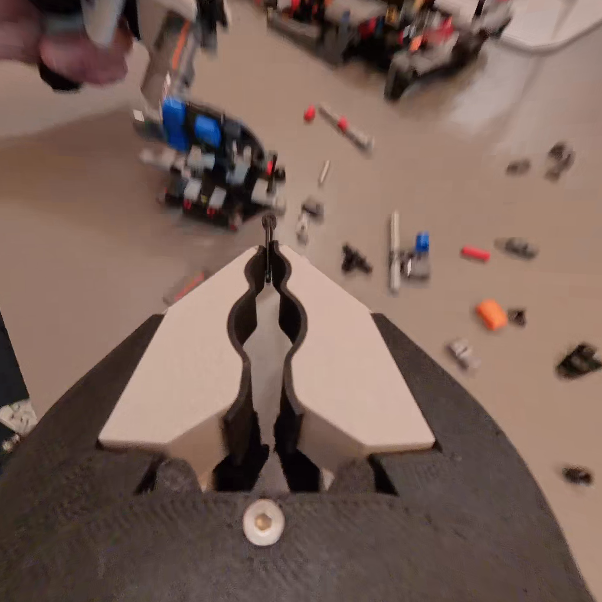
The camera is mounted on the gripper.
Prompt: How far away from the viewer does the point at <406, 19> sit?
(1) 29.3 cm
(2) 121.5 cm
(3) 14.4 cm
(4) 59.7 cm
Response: 1

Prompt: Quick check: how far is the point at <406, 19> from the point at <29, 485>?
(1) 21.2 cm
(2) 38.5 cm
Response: 2

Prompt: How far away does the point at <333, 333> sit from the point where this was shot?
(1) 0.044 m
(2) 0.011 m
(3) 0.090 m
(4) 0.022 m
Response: 3

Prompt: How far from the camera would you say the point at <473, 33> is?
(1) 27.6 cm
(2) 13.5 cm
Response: 1

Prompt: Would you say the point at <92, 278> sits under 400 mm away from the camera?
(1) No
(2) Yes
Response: 2

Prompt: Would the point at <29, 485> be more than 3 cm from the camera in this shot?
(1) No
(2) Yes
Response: 2

